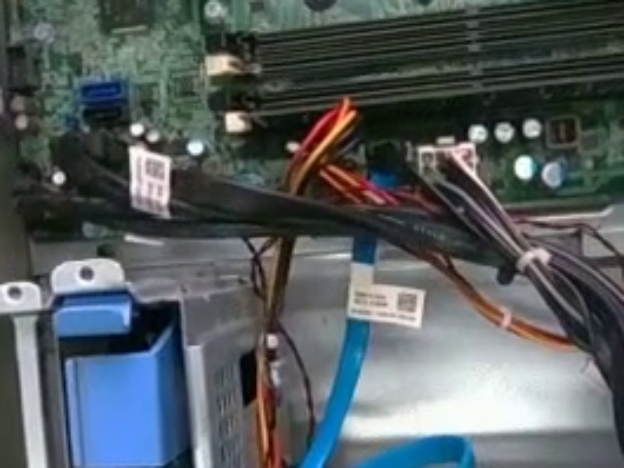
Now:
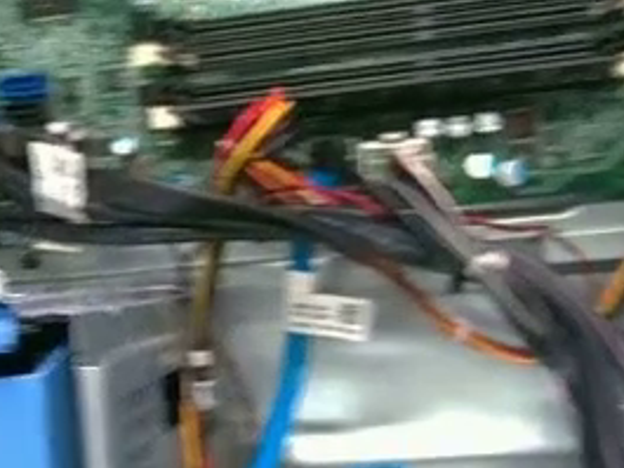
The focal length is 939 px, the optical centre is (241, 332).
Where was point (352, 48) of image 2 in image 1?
[407, 59]
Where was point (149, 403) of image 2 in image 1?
[231, 380]
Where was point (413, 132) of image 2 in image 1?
[463, 137]
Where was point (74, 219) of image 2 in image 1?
[160, 216]
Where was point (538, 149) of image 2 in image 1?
[578, 153]
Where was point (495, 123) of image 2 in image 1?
[538, 129]
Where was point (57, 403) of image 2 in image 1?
[168, 377]
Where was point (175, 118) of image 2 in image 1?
[245, 123]
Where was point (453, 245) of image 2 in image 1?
[505, 242]
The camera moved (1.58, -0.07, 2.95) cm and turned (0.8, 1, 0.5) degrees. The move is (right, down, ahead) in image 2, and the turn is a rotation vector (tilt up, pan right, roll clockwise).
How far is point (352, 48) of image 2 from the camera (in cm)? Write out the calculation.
Match in image 1: (407, 59)
Lens distortion: small
With the camera's turn undone = (407, 59) rotated by (-0.8, -1, -0.5) degrees = (387, 73)
Shift in x = 387 - 352 = 35 px
Pixels from centre = 387 - 241 = 146 px
Depth = (focal length × move right - pixels from centre × move ahead) / shift = (939 × 1.58 - 146 × 2.95) / 35 = (1483.62 - 430.7) / 35 = 1052.92 / 35 = 30.1 cm
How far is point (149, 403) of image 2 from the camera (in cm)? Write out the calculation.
Match in image 1: (231, 380)
Lens distortion: small
With the camera's turn undone = (231, 380) rotated by (-0.8, -1, -0.5) degrees = (215, 393)
Shift in x = 215 - 149 = 66 px
Pixels from centre = 215 - 241 = -26 px
Depth = (focal length × move right - pixels from centre × move ahead) / shift = (939 × 1.58 - (-26) × 2.95) / 66 = (1483.62 - (-76.7)) / 66 = 1560.32 / 66 = 23.6 cm
